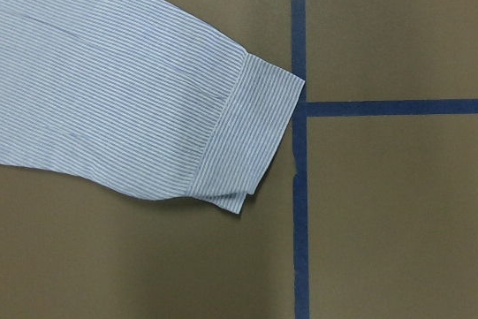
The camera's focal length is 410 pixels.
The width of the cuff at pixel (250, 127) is 44 millimetres.
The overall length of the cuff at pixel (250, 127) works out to 101 millimetres.
